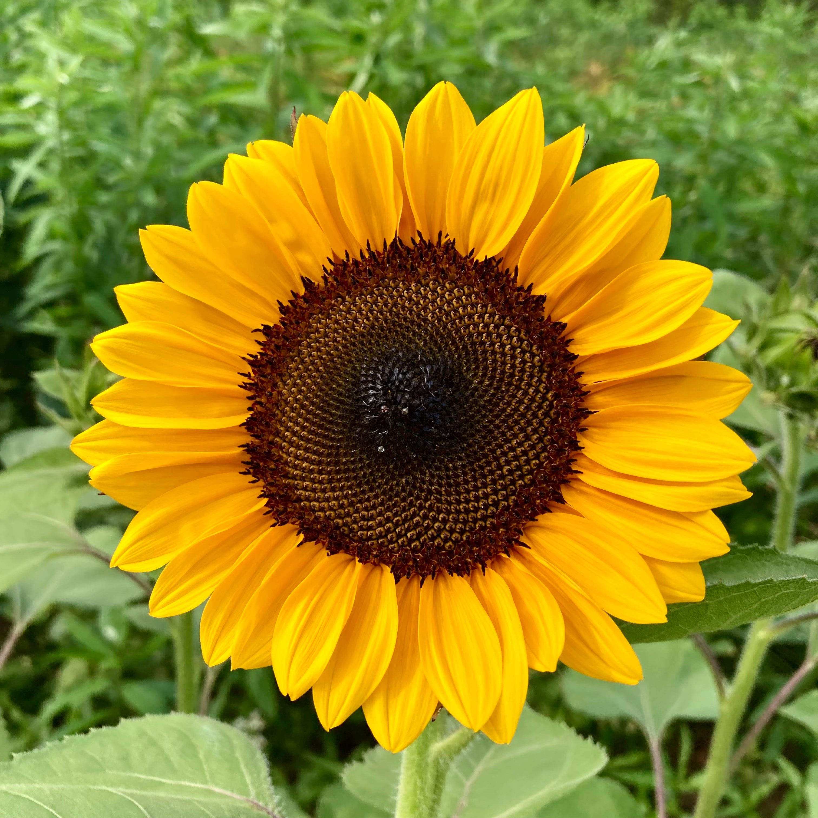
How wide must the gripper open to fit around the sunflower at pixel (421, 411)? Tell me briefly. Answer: It measures about 15.3 cm.
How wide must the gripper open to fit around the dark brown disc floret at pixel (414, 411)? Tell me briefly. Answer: It measures about 7.7 cm.
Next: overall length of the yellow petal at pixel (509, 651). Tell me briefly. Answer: 3.6 cm.
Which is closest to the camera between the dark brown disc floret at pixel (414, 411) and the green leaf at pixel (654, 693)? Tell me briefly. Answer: The dark brown disc floret, it seems.
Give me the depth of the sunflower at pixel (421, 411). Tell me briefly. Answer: Around 26.4 cm.
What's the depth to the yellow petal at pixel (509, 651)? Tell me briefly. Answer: Maybe 24.4 cm.
